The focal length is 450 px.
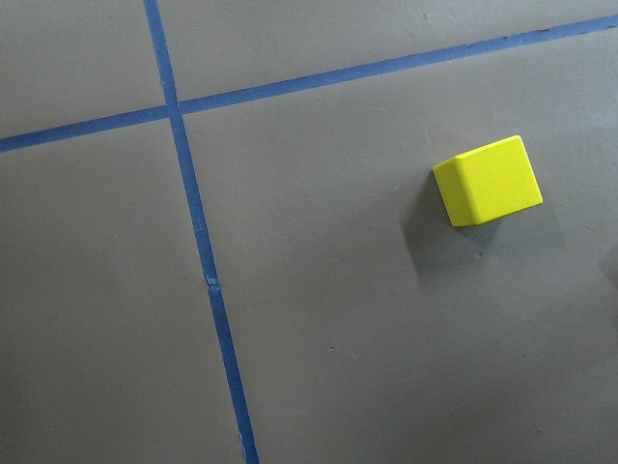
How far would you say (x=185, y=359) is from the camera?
33.4cm

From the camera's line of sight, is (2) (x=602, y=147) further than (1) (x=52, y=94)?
Yes

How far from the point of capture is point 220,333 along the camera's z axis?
33.6 centimetres

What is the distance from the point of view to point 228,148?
0.340 meters

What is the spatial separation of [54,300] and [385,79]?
29.9cm

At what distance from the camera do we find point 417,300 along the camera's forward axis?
0.346m

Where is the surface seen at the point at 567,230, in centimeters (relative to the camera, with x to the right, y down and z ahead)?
(20.3, -0.3, 35.4)

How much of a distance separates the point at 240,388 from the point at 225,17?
28.0cm

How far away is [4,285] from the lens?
0.328 metres

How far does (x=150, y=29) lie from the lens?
1.110 feet

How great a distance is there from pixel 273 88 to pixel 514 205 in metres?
0.193

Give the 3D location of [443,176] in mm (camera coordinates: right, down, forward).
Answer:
(98, -42, 328)

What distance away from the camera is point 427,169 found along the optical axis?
1.143 feet

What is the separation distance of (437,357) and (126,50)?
0.331 metres

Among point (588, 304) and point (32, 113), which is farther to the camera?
point (588, 304)

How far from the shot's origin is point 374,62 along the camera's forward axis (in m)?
0.348

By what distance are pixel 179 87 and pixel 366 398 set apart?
0.901ft

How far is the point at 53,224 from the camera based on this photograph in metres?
0.331

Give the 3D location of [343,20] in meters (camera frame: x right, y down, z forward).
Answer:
(0.026, -0.165, 0.347)

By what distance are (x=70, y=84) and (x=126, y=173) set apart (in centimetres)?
7.8
